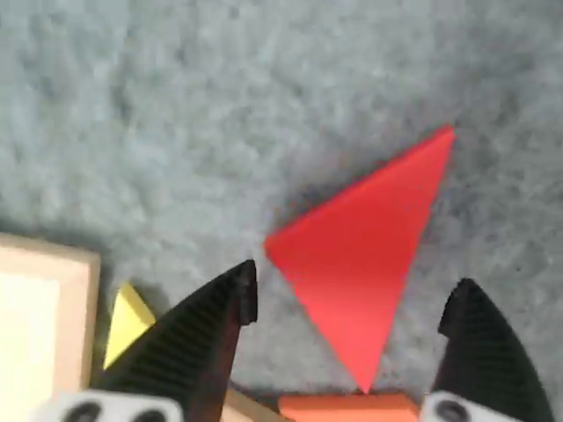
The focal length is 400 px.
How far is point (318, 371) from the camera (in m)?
0.151
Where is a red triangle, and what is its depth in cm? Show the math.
Position in the image: (361, 255)
Edges: (294, 220), (412, 260)
Apparent size = √((412 − 294)² + (260 − 220)²) = 125 px
True size ≈ 4.0 cm
Depth = focal length × true size / apparent size = 400 × 4.0 / 125 = 12.8 cm
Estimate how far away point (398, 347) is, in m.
0.148
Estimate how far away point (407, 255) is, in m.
0.130
